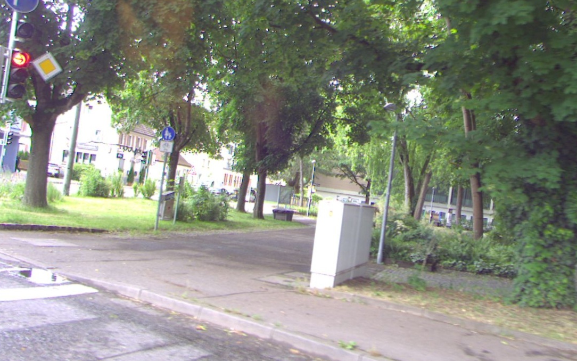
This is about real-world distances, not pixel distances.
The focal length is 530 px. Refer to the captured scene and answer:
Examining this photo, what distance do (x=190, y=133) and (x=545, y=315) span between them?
26895 millimetres

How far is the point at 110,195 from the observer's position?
3211cm

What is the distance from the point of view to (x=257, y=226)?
22.8 meters

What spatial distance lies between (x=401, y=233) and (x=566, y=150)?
8194mm

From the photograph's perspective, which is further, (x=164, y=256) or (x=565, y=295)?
(x=164, y=256)

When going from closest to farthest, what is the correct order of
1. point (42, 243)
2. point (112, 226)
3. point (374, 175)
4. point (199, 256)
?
point (42, 243) → point (199, 256) → point (112, 226) → point (374, 175)

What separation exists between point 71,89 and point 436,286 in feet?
35.5

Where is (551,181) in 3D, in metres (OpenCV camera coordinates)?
(3.52, 0.02, 6.77)

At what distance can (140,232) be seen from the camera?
14664 millimetres

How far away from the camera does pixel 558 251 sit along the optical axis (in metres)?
7.85

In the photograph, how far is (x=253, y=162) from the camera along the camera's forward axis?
27.5 meters

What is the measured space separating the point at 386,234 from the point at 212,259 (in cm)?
572

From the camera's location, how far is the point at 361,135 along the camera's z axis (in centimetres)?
2775

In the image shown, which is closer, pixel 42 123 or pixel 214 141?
pixel 42 123

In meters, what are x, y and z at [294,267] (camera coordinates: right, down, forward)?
(0.15, 1.79, 11.28)

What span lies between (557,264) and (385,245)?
648 cm

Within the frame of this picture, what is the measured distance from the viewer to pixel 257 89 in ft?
71.6

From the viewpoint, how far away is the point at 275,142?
2495 centimetres

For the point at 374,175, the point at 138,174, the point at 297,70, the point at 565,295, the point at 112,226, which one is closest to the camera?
the point at 565,295

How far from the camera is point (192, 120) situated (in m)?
32.1

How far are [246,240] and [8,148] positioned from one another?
39988 mm

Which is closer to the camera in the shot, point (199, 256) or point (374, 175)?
point (199, 256)

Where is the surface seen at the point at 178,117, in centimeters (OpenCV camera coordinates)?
(-630, -347, 3101)
